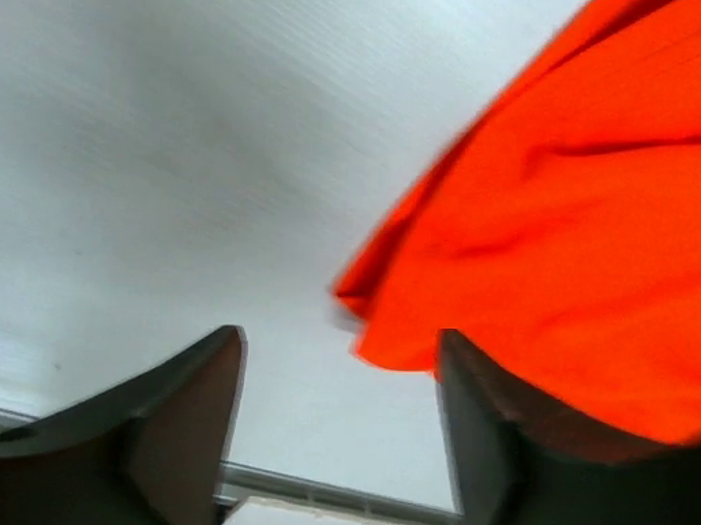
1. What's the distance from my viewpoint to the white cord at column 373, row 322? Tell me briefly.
The camera can't see the white cord from here.
2. Where along the depth axis is the surface at column 629, row 201, counting from the camera? Tell me briefly.
Close to 22.8 cm.
3. How far away does the fabric at column 613, row 218 sit from the point where this was shot? Tell me briefly.
I'd say 23.3 cm.
